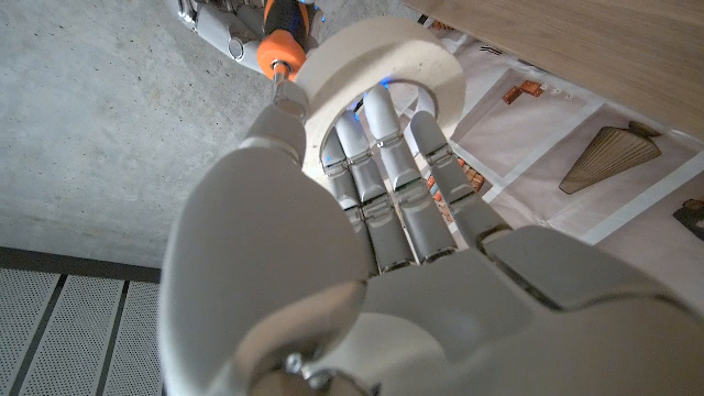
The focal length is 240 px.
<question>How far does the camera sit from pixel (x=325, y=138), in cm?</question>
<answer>That's 13.2 cm.</answer>
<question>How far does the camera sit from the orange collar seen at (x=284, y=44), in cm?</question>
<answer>That's 15.4 cm.</answer>
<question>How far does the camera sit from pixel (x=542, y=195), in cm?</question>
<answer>That's 41.4 cm.</answer>
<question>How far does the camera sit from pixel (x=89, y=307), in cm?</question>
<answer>That's 100.8 cm.</answer>
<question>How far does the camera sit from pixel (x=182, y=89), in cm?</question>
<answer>That's 78.9 cm.</answer>
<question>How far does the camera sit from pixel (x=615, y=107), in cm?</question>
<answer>That's 39.6 cm.</answer>
